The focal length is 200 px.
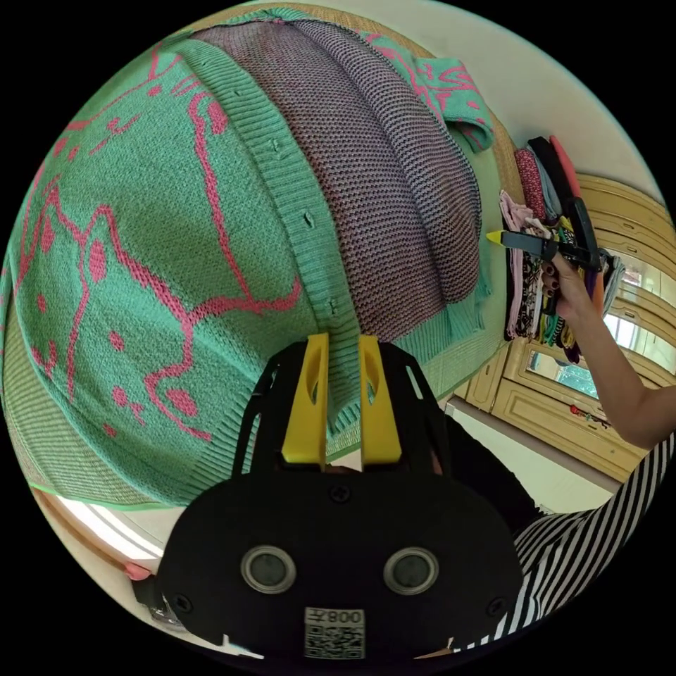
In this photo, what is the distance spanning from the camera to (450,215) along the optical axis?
0.189 meters

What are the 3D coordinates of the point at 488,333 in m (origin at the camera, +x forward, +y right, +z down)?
(0.401, 0.352, -0.026)

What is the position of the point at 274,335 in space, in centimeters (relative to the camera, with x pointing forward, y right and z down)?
(13.8, -4.9, -0.6)

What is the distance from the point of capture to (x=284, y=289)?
0.136m

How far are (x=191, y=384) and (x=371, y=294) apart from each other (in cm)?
17.0

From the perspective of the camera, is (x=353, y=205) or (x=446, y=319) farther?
(x=446, y=319)

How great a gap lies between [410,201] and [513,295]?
53.0 cm

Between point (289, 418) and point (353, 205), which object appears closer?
point (289, 418)

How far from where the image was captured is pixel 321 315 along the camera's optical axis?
154mm

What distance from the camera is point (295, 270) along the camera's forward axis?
0.138 meters

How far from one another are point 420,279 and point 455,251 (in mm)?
66

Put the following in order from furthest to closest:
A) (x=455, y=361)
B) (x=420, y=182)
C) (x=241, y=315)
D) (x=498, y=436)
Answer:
(x=498, y=436) → (x=455, y=361) → (x=420, y=182) → (x=241, y=315)

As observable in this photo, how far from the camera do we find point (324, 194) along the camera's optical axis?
0.134 m

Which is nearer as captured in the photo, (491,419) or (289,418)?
(289,418)

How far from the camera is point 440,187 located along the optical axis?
173mm

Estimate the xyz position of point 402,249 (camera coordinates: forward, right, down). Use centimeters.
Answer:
(19.2, 6.4, -10.1)

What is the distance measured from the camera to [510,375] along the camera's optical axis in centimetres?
121.9

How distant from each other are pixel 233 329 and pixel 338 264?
9.3cm

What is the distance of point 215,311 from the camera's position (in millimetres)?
109

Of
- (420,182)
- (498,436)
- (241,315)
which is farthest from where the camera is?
(498,436)

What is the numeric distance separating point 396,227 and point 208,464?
11.53 inches

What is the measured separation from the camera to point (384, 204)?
170 mm

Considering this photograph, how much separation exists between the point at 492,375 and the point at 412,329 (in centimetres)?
163.0
